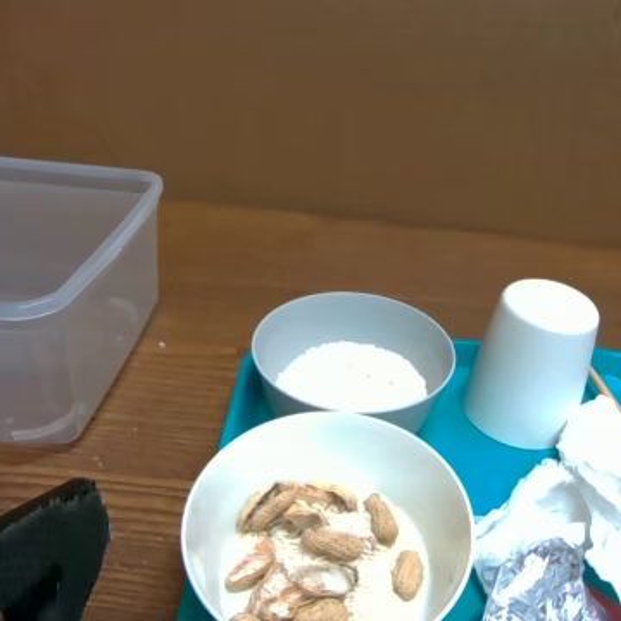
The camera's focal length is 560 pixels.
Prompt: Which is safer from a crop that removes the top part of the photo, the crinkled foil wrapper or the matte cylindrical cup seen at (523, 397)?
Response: The crinkled foil wrapper

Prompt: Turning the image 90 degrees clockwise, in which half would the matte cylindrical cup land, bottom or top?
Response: Bottom

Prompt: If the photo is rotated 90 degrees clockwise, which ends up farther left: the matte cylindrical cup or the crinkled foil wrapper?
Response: The crinkled foil wrapper

